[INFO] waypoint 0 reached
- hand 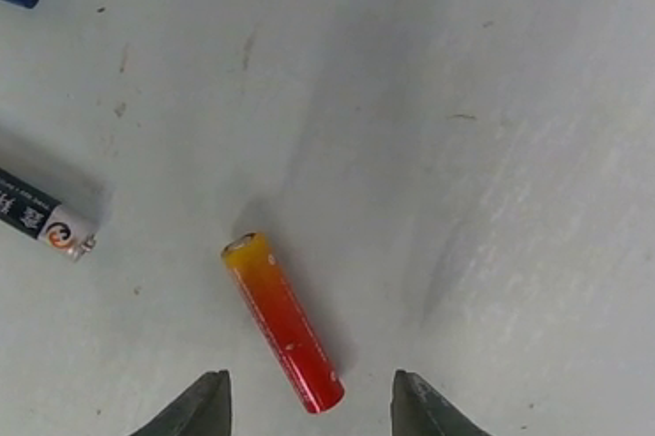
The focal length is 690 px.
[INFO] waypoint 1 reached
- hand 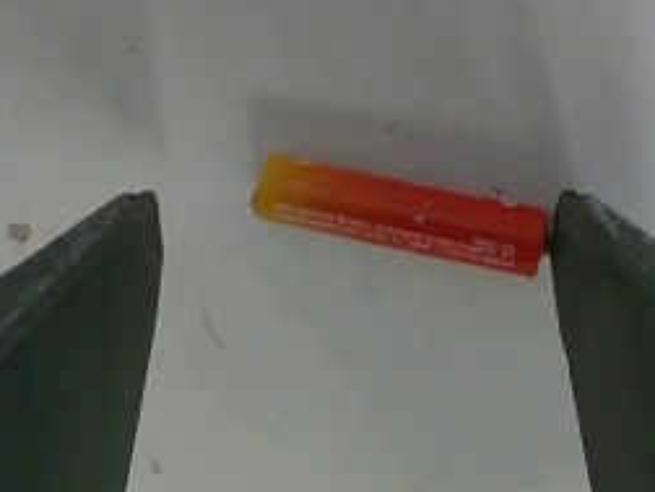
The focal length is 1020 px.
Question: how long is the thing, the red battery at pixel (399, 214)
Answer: The overall length of the red battery at pixel (399, 214) works out to 4 cm.

